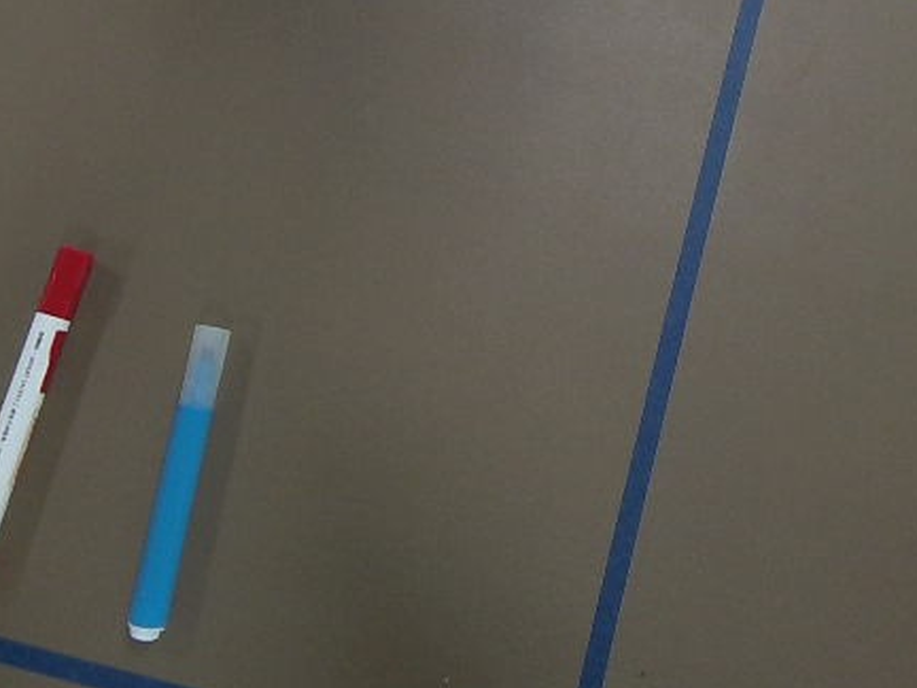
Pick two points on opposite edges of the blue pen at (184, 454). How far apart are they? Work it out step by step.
Physical span ≈ 13.2 cm
Edge pixels: (144, 639), (212, 328)
Span in pixels = √((212 − 144)² + (639 − 328)²) = 318 px
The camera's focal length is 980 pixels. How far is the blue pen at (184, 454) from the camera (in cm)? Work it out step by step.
Distance = focal length × physical span / span in pixels = 980 × 13.2 / 318 = 40.7 cm
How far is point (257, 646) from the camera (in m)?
0.42
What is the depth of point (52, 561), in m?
0.42
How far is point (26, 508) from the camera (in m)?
0.42
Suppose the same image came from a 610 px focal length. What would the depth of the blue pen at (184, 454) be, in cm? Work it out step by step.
Distance = focal length × physical span / span in pixels = 610 × 13.2 / 318 = 25.3 cm
